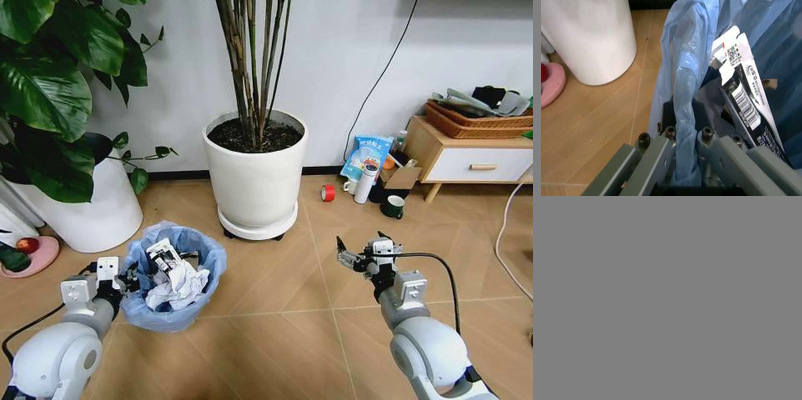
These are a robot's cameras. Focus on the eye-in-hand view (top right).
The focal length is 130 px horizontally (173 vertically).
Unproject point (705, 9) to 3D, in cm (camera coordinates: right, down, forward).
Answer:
(2.7, -5.1, 10.0)

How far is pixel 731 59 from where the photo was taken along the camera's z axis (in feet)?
0.496

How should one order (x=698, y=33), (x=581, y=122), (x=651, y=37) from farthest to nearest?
(x=651, y=37)
(x=581, y=122)
(x=698, y=33)

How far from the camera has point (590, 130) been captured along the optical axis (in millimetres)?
514

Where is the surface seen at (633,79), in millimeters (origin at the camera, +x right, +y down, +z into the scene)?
(-177, -68, 633)

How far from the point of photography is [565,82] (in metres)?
0.642

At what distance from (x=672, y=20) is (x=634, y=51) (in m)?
0.608

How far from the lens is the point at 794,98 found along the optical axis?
0.190 m

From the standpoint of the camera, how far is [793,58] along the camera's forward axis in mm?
175

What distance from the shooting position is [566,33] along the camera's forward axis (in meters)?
0.459

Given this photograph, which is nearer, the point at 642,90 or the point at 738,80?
the point at 738,80

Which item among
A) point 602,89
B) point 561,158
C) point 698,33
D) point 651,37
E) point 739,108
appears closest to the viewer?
point 698,33

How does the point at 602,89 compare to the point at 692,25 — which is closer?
the point at 692,25

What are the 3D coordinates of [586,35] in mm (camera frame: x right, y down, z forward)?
(-298, -170, 469)

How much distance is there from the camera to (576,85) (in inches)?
24.77

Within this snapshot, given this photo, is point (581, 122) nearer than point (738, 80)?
No

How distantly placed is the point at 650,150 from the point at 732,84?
0.105 meters

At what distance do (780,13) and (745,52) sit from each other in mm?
61

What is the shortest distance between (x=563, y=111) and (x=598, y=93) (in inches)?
5.80

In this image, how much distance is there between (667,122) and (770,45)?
17.5 cm

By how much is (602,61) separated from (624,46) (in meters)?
0.108

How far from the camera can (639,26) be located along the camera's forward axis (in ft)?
2.753

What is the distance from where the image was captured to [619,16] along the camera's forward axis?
1.713 ft
